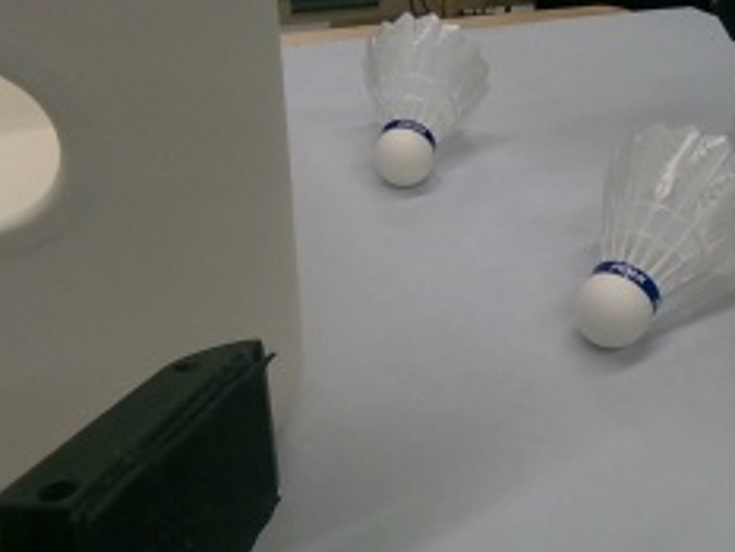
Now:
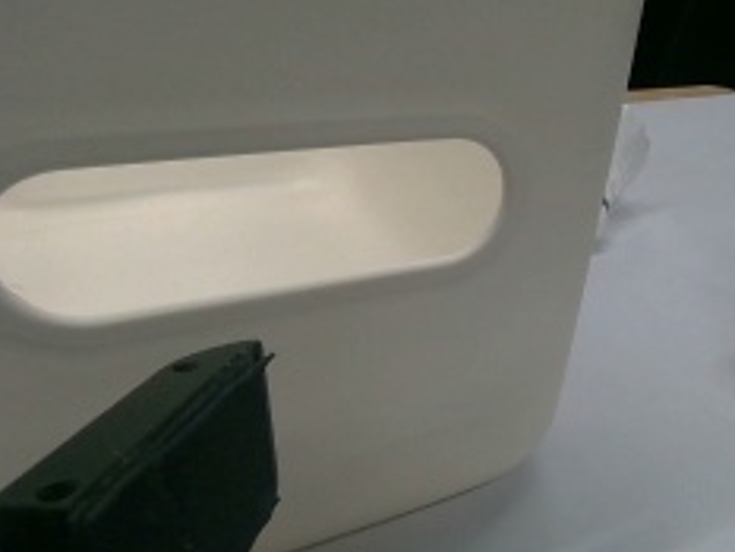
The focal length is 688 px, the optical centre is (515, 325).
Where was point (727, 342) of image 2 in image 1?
[555, 286]
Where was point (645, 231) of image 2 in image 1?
[486, 167]
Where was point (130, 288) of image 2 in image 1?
out of view
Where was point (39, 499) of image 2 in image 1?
on the gripper
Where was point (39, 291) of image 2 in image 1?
out of view
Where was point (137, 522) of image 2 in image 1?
on the gripper
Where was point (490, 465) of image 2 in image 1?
hidden
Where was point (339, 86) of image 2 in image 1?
out of view
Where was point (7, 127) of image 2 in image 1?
out of view
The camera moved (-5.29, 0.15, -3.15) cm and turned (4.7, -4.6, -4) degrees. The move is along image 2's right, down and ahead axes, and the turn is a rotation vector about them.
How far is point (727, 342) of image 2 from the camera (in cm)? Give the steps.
Match in image 1: (555, 286)
Lens distortion: small
With the camera's turn undone = (555, 286) rotated by (-4.7, 4.6, 4) degrees = (611, 347)
Parallax in x = 611 - 727 = -116 px
Pixels from centre = 611 - 515 = 96 px
Depth = (focal length · move right - pixels from centre · move ahead) / parallax = (688 · (-5.29) - 96 · (-3.15)) / (-116) = (-3639.52 - (-302.4)) / (-116) = -3337.12 / (-116) = 28.8 cm
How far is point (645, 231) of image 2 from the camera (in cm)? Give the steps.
Match in image 1: (486, 167)
Lens distortion: small
With the camera's turn undone = (486, 167) rotated by (-4.7, 4.6, 4) degrees = (550, 226)
Parallax in x = 550 - 645 = -95 px
Pixels from centre = 550 - 515 = 35 px
Depth = (focal length · move right - pixels from centre · move ahead) / parallax = (688 · (-5.29) - 35 · (-3.15)) / (-95) = (-3639.52 - (-110.25)) / (-95) = -3529.27 / (-95) = 37.2 cm
